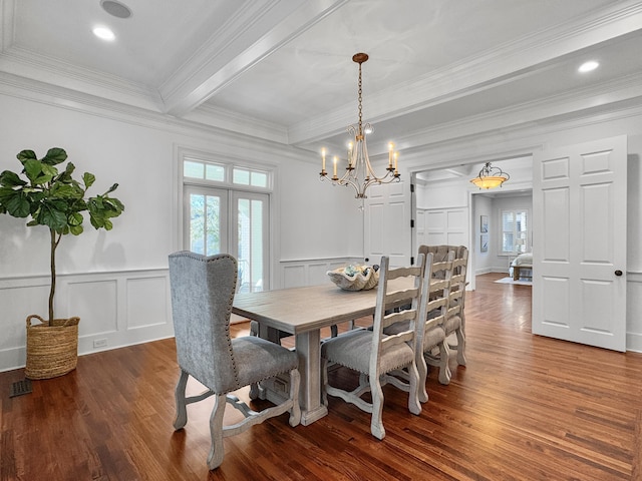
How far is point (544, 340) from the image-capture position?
12.7ft

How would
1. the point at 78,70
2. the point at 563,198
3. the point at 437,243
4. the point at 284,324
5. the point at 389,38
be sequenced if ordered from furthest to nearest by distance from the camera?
the point at 437,243 → the point at 563,198 → the point at 78,70 → the point at 389,38 → the point at 284,324

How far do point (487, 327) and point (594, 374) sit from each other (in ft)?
5.12

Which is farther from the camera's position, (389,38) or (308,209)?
(308,209)

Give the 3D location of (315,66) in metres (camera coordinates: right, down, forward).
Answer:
(-0.05, -1.65, 3.18)

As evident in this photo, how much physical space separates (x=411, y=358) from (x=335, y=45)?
254cm

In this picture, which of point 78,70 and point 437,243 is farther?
point 437,243

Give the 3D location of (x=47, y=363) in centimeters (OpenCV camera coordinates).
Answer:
(-231, 104, 284)

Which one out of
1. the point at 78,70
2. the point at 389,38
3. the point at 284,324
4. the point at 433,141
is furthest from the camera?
the point at 433,141

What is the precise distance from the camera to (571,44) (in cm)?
254

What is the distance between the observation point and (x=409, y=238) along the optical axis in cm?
545

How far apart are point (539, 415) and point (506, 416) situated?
0.73 feet

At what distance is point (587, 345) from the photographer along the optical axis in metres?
3.66

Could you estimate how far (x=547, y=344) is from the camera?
372cm

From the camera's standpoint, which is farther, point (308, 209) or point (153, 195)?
point (308, 209)

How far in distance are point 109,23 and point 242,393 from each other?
301 centimetres

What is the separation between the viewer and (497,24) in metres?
2.55

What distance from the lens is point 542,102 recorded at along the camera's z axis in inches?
151

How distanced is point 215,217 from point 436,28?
10.7ft

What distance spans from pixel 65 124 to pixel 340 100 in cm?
290

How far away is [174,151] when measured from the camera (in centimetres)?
406

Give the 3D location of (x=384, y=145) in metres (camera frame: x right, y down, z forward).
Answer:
(1.05, -1.56, 5.52)

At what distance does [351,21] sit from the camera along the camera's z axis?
251 cm
